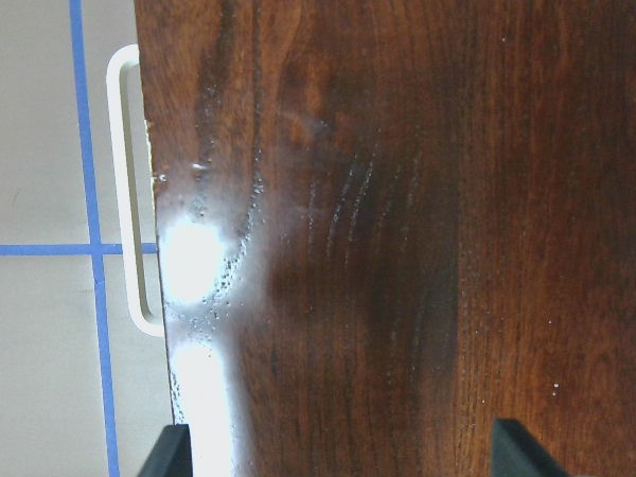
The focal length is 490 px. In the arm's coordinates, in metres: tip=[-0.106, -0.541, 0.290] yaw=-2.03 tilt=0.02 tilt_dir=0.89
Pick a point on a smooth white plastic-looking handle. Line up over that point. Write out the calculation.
Smooth white plastic-looking handle: pixel (125, 57)
Spot straight below the gripper: (328, 353)
Gap right in the image: about -0.108 m
Gap up in the image: about 0.157 m
Image right, in the arm's axes = (cos(yaw), sin(yaw)) = (cos(-2.03), sin(-2.03)) = (-0.443, -0.896)
Image up, in the arm's axes = (-sin(yaw), cos(yaw)) = (0.896, -0.443)
Move = gap right * image right + gap up * image up = -0.108 * (-0.443, -0.896) + 0.157 * (0.896, -0.443) = (0.189, 0.027) m
Target = tip + move = (-0.106, -0.541) + (0.189, 0.027) = (0.083, -0.514) m
Distance to move = sqrt(0.189^2 + 0.027^2) = 0.191 m
Lined up before moving (within 0.02 m)? 0.191 >= 0.02, so no
